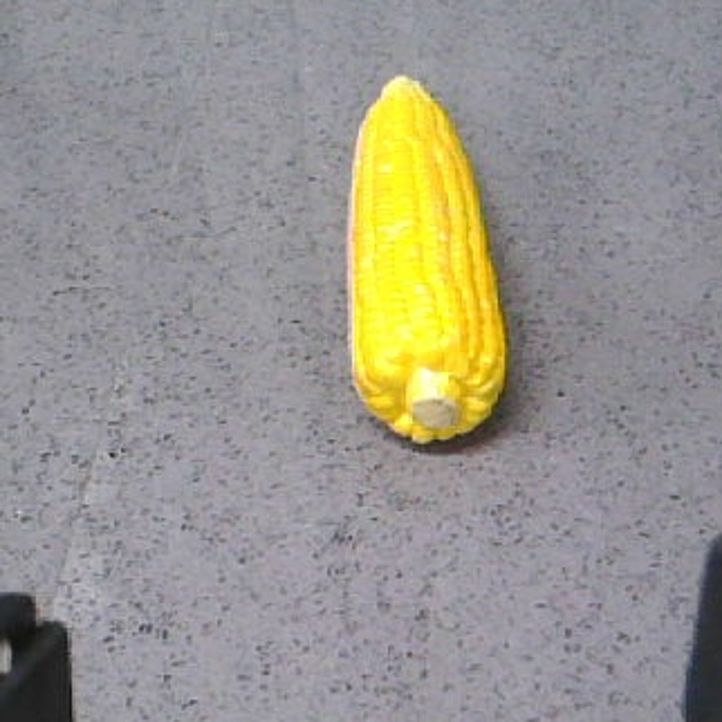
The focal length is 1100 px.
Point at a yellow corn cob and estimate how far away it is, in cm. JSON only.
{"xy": [427, 319], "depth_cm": 33.9}
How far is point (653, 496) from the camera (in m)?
0.348
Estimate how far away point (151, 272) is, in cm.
42.5
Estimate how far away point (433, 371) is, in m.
0.337
